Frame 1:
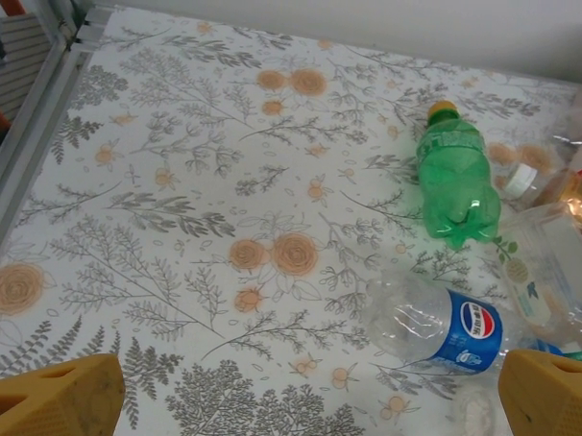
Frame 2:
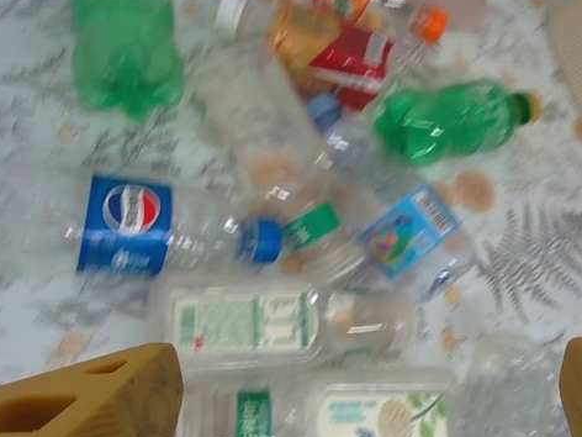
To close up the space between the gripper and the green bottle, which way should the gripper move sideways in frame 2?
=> Left
